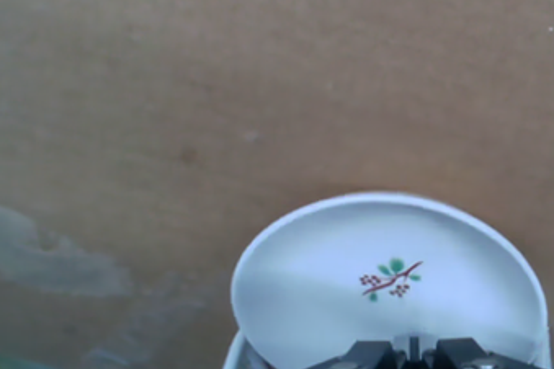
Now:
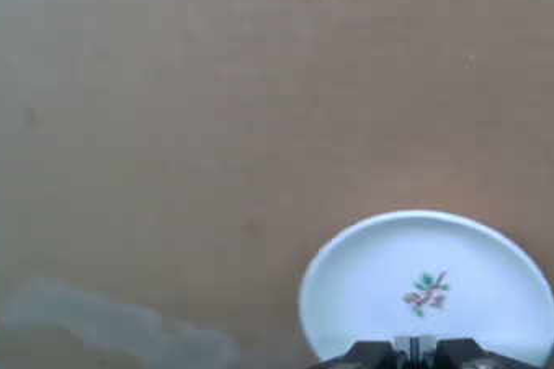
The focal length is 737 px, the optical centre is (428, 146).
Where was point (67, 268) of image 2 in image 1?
out of view
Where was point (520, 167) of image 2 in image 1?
[553, 167]
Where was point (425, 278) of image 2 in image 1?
[395, 264]
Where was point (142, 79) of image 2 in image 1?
out of view
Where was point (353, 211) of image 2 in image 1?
[330, 168]
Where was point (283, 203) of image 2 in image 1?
[242, 138]
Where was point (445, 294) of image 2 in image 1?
[411, 284]
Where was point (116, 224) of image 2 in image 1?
[3, 109]
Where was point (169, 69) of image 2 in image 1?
out of view
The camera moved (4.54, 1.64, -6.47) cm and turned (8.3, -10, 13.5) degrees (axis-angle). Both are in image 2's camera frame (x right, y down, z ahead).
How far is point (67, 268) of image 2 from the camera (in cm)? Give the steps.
In image 1: out of view, so can't triangulate
Estimated depth ≈ 32.8 cm
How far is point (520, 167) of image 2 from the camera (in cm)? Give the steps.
In image 1: (553, 167)
Lens distortion: small
With the camera's turn undone = (553, 167) rotated by (-8.3, 10, -13.5) degrees = (707, 230)
Parallax in x = 707 − 520 = 187 px
Pixels from centre = 707 − 428 = 279 px
Depth = (focal length × move right − pixels from centre × move ahead) / parallax = (737 × 4.54 − 279 × (-6.47)) / 187 = (3345.98 − (-1805.13)) / 187 = 5151.11 / 187 = 27.5 cm
